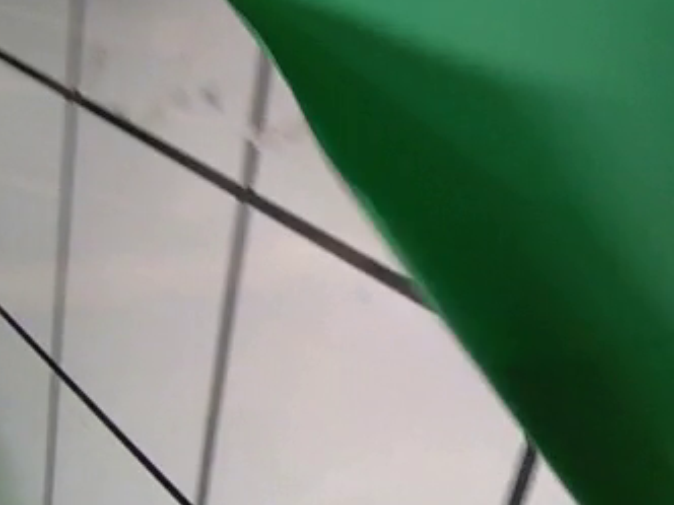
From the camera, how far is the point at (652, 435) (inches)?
4.9 inches.
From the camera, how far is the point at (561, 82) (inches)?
5.2 inches.
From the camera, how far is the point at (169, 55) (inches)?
9.1 inches.
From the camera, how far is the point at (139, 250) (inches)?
10.1 inches.
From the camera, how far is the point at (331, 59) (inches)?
6.8 inches.
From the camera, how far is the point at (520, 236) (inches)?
5.5 inches.
